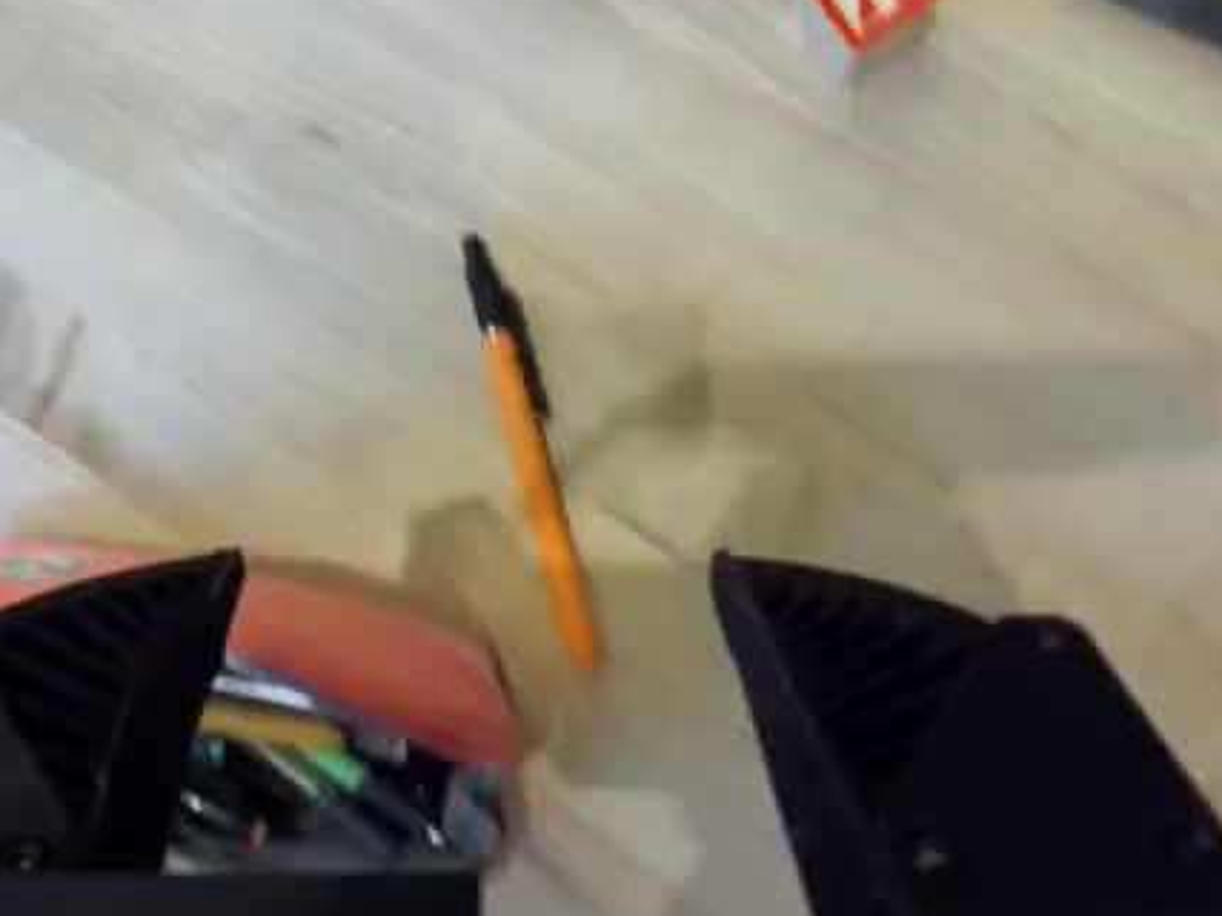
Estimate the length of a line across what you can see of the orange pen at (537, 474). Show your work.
True size: about 14.3 cm
Endpoints: (484, 247), (582, 668)
Apparent size = sqrt((582 - 484)^2 + (668 - 247)^2) = 432 px
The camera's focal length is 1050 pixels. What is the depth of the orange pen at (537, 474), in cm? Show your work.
Depth = focal length * true size / apparent size = 1050 * 14.3 / 432 = 34.8 cm
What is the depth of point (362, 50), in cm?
36.2
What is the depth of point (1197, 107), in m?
0.308
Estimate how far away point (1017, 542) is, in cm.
32.2
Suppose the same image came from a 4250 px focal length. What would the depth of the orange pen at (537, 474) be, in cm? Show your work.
Depth = focal length * true size / apparent size = 4250 * 14.3 / 432 = 140.7 cm
